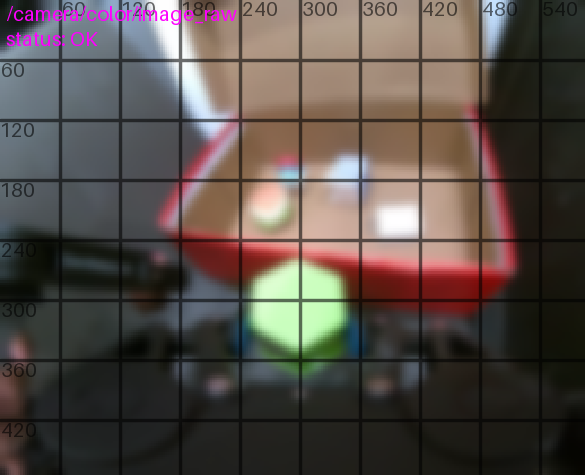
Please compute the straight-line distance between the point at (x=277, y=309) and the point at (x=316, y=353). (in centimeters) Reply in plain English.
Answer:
It's about 2.9 cm.
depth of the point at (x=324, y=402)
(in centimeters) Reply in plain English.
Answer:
Depth: 4.7 cm.
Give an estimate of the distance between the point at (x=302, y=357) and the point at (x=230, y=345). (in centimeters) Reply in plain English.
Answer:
The distance is about 3.5 cm.
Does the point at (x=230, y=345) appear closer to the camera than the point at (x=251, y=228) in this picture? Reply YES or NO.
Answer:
YES
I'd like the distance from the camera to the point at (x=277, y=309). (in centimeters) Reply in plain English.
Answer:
Its depth is about 10.9 cm.
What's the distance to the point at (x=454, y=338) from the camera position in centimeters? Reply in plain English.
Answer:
I'd estimate 7.1 cm.
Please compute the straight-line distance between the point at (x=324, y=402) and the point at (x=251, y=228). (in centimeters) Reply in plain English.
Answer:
26.7 cm
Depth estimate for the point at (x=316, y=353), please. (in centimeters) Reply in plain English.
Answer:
About 10.5 cm.
